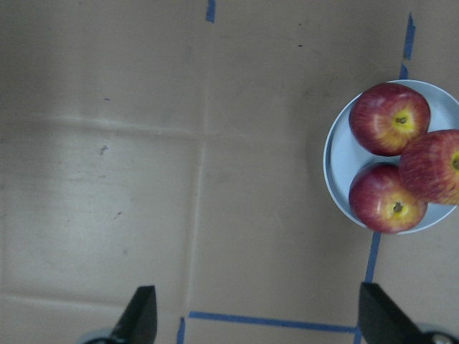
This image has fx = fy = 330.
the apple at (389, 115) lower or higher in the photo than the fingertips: higher
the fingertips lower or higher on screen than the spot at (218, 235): lower
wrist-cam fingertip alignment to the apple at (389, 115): right: 0.146 m; up: 0.098 m
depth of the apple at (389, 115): 0.333 m
